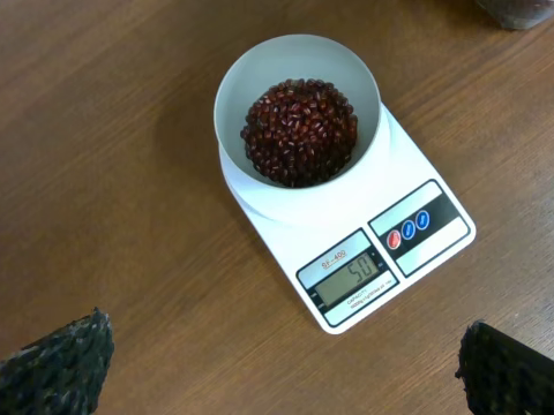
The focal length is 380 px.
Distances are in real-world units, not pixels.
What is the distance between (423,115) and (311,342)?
0.23 metres

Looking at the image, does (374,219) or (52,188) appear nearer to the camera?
(374,219)

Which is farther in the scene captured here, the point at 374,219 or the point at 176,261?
the point at 176,261

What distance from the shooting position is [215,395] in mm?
321

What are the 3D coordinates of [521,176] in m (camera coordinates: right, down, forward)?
(0.216, -0.027, 0.320)

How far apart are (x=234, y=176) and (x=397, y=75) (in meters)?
0.18

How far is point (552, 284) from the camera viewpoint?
0.30 meters

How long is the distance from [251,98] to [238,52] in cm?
9.8

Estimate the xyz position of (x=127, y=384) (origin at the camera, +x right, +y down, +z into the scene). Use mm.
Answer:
(-131, 156, 332)

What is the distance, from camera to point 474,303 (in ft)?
1.00

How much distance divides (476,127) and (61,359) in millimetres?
356

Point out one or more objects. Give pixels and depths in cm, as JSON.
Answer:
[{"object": "white scale", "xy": [386, 249], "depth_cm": 30.7}, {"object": "white bowl", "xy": [297, 110], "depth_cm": 29.8}]

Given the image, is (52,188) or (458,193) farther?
(52,188)

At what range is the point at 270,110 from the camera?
309 millimetres

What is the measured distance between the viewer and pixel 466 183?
12.79 inches

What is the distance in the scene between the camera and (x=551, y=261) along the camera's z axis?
304 millimetres

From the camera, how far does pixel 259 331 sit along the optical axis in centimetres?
32.6

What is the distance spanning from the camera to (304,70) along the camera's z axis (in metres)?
0.31
